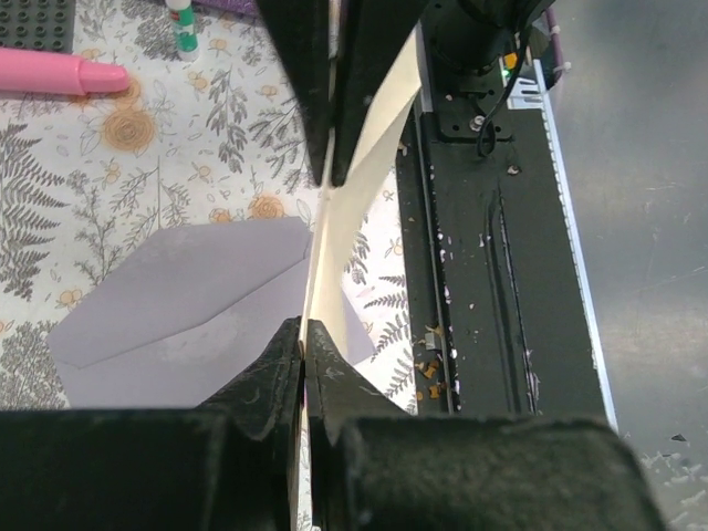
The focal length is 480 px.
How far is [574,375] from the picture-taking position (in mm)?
398

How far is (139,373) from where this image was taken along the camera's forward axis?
1.112 feet

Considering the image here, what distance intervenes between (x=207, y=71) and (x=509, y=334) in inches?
13.89

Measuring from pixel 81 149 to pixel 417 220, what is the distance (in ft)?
0.975

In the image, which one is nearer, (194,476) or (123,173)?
(194,476)

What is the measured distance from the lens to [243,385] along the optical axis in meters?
0.089

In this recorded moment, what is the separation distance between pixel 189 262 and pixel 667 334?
1.329ft

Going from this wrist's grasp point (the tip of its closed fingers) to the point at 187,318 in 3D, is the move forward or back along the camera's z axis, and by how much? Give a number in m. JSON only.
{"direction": "forward", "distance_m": 0.209}

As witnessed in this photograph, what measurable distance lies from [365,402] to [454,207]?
1.189 ft

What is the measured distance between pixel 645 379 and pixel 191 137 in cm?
43.2

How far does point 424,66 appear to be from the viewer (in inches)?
18.45

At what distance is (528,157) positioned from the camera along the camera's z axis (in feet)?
1.491

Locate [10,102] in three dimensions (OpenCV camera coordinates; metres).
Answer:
(-0.297, -0.142, 0.384)

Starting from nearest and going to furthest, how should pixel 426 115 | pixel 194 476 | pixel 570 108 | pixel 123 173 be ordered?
1. pixel 194 476
2. pixel 123 173
3. pixel 426 115
4. pixel 570 108

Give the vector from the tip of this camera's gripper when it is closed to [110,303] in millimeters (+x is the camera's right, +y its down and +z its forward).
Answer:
(-172, 9, 201)

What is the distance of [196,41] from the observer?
0.422 m

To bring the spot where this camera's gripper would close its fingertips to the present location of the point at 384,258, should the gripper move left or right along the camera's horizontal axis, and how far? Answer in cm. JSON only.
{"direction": "right", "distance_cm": 4.0}

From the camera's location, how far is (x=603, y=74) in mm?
505

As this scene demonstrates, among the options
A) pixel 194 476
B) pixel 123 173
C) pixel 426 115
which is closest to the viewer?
pixel 194 476

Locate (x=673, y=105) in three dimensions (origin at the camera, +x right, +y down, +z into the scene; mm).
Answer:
(319, -161, 507)

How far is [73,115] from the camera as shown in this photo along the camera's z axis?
0.390m

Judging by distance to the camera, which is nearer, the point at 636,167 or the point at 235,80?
the point at 235,80

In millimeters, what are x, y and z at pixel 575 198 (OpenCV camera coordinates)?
(200, -61, 452)

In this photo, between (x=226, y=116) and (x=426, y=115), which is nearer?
(x=226, y=116)

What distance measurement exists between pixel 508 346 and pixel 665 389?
13.5 cm

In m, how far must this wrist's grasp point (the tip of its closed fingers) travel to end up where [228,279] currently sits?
0.239

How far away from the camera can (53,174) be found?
37.2cm
